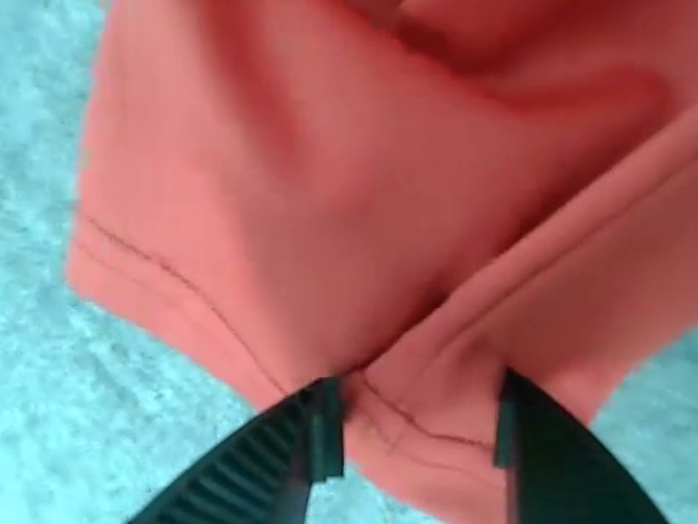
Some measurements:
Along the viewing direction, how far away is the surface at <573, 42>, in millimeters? ~109 mm
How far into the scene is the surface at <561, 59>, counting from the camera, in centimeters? ~11.1 cm
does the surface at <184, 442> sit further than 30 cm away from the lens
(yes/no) no
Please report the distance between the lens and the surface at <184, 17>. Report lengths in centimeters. ~11.5 cm
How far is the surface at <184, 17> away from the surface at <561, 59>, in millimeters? ~65 mm
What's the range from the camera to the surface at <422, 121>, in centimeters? ~11.4 cm
